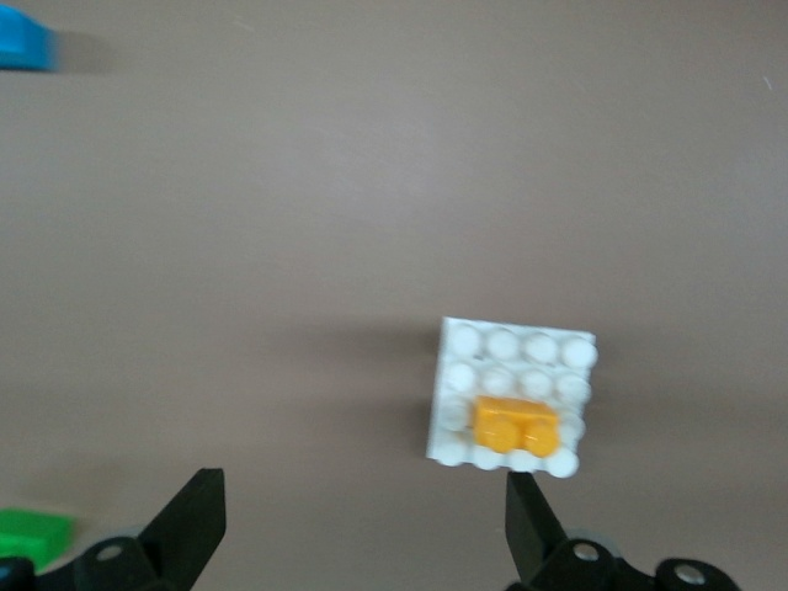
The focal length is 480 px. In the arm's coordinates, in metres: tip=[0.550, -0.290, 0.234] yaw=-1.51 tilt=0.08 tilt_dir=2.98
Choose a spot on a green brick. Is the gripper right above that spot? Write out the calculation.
Green brick: pixel (37, 536)
Going straight down, the gripper lands at: (391, 324)
Offset right in the picture ≈ -0.309 m
Offset up in the picture ≈ -0.174 m
Picture right, in the arm's axes = (cos(yaw), sin(yaw)) = (cos(-1.51), sin(-1.51)) = (0.061, -0.998)
Picture up, in the arm's axes = (-sin(yaw), cos(yaw)) = (0.998, 0.061)
Move = offset right · picture right + offset up · picture up = -0.309 · (0.061, -0.998) + (-0.174) · (0.998, 0.061) = (-0.193, 0.298) m
Goal = tip + move = (0.550, -0.290) + (-0.193, 0.298) = (0.357, 0.008) m
Length of the move = √((-0.193)² + 0.298²) = 0.355 m
Lined up (within 0.02 m)? 0.355 ≥ 0.02, so no
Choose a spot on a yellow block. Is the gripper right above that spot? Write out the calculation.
Yellow block: pixel (507, 424)
Going straight down, the gripper lands at: (391, 324)
Offset right in the picture ≈ 0.091 m
Offset up in the picture ≈ -0.070 m
Picture right, in the arm's axes = (cos(yaw), sin(yaw)) = (cos(-1.51), sin(-1.51)) = (0.061, -0.998)
Picture up, in the arm's axes = (-sin(yaw), cos(yaw)) = (0.998, 0.061)
Move = offset right · picture right + offset up · picture up = 0.091 · (0.061, -0.998) + (-0.070) · (0.998, 0.061) = (-0.064, -0.095) m
Goal = tip + move = (0.550, -0.290) + (-0.064, -0.095) = (0.486, -0.385) m
Length of the move = √((-0.064)² + (-0.095)²) = 0.115 m
Lined up (within 0.02 m)? 0.115 ≥ 0.02, so no
